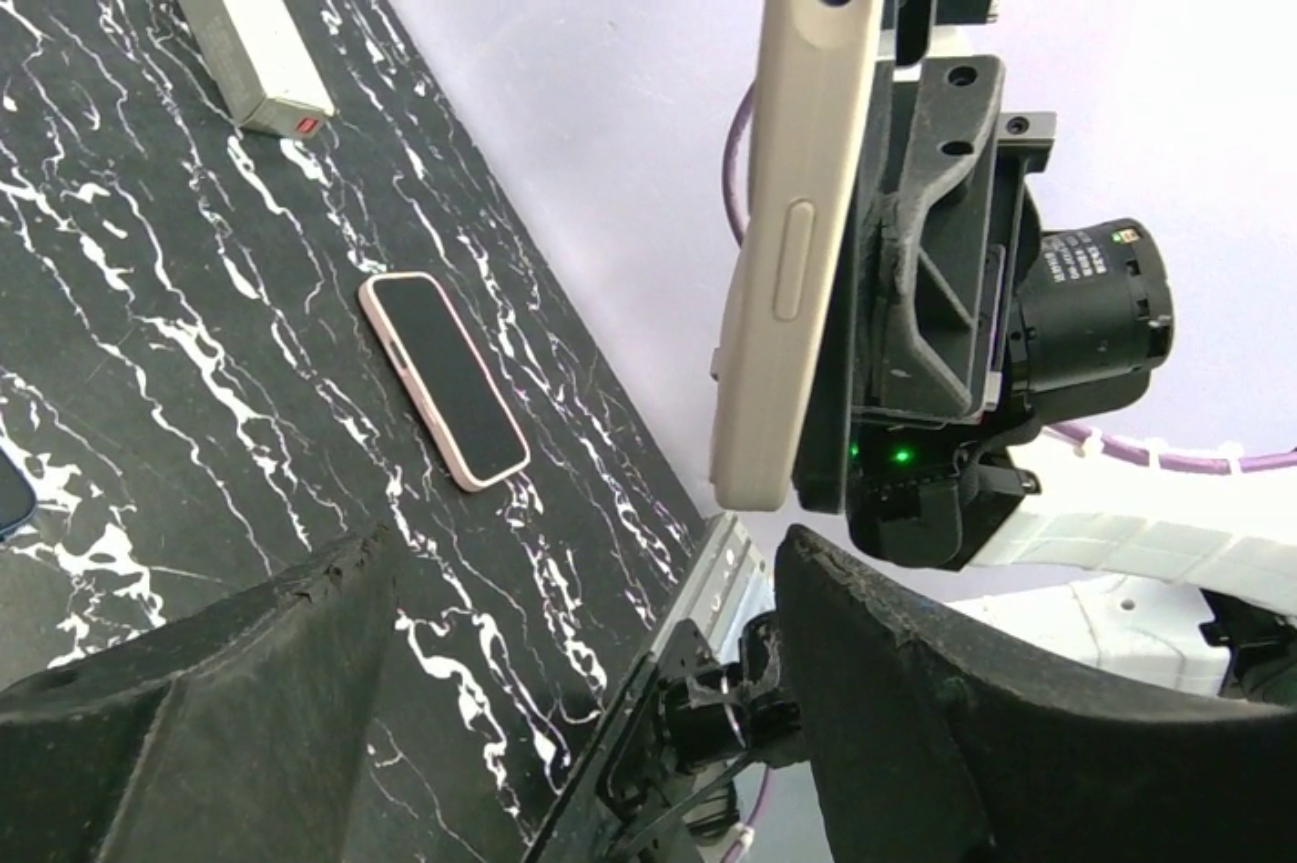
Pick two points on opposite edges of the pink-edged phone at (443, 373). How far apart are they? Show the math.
True size: about 15.3 cm
Edge pixels: (390, 274), (501, 479)
Apparent size = sqrt((501 - 390)^2 + (479 - 274)^2) = 233 px
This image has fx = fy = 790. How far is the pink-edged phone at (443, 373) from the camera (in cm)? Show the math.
Depth = focal length * true size / apparent size = 790 * 15.3 / 233 = 51.9 cm
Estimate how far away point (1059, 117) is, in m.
0.577
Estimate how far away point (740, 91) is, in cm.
65.2
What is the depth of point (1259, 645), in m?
0.394
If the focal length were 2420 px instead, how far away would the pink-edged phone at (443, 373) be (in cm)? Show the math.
Depth = focal length * true size / apparent size = 2420 * 15.3 / 233 = 158.9 cm
